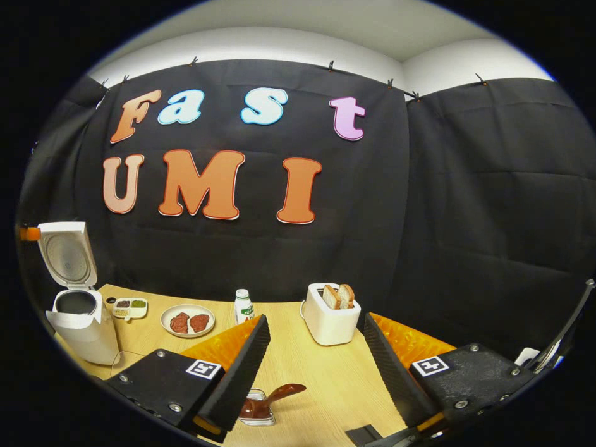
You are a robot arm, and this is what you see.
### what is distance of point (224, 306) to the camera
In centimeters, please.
It's 72.5cm away.

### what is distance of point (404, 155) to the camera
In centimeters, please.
It's 92.7cm away.

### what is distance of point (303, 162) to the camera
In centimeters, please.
It's 82.6cm away.

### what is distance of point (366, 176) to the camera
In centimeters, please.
It's 89.4cm away.

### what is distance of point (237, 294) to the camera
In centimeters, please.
It's 52.0cm away.

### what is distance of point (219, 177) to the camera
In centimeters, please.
It's 76.3cm away.

